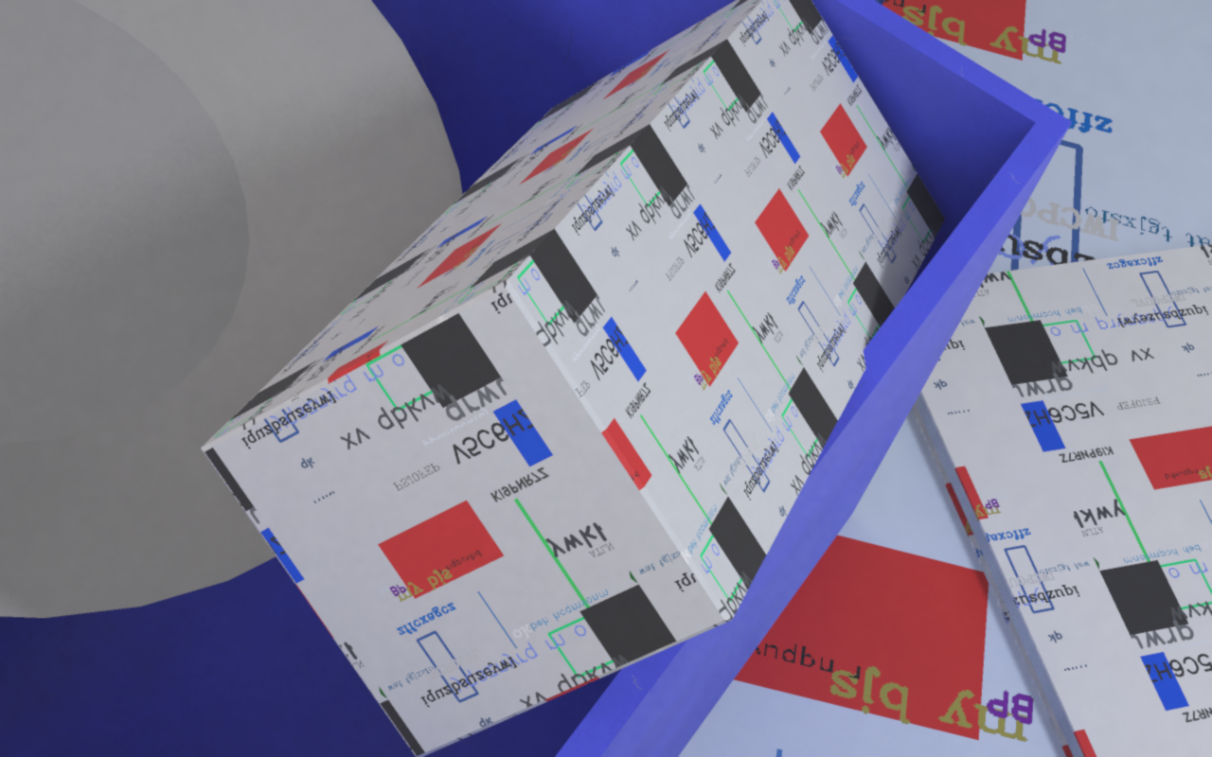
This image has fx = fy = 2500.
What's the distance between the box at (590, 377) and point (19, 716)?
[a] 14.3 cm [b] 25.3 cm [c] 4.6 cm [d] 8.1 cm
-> [b]
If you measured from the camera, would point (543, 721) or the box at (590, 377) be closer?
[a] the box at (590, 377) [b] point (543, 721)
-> [a]
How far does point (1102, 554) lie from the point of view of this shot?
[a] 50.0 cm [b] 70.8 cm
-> [b]
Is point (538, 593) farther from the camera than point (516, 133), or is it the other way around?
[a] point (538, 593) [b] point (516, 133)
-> [b]
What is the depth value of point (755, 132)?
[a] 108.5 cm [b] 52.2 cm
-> [b]
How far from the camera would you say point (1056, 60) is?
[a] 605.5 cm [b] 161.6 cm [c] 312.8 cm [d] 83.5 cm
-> [d]
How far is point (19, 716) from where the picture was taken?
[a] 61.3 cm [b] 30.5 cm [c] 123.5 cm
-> [a]
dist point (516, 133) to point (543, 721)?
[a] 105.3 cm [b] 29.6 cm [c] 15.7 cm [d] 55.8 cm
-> [c]
